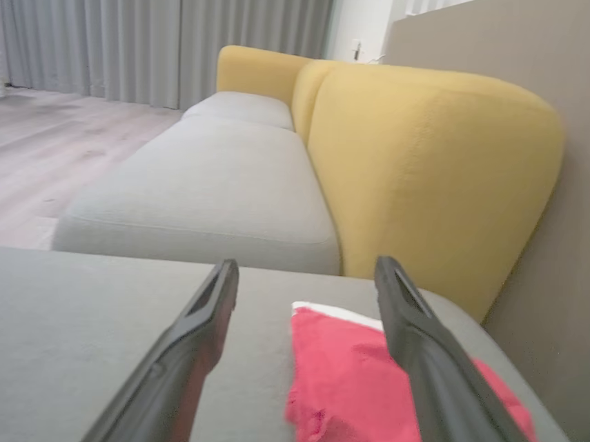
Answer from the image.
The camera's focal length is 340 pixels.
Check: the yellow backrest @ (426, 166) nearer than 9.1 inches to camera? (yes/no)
No.
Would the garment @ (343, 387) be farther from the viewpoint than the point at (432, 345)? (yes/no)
Yes.
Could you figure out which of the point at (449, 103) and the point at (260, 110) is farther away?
The point at (260, 110).
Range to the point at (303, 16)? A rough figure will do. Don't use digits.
One hundred thirty-four inches.
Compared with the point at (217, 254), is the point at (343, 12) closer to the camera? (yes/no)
No.
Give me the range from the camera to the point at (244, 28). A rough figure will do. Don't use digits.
One hundred thirty-five inches.
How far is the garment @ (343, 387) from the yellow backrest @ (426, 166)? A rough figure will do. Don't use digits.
Seventeen inches.
